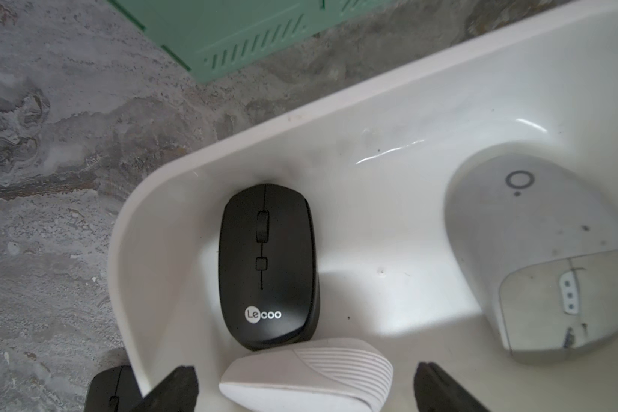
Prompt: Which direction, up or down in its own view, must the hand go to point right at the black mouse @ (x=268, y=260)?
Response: Up

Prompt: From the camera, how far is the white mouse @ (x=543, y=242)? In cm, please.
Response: 11.2 cm

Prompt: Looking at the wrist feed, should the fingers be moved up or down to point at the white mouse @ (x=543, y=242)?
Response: Up

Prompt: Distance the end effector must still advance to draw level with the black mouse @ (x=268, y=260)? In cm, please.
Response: 5.4 cm

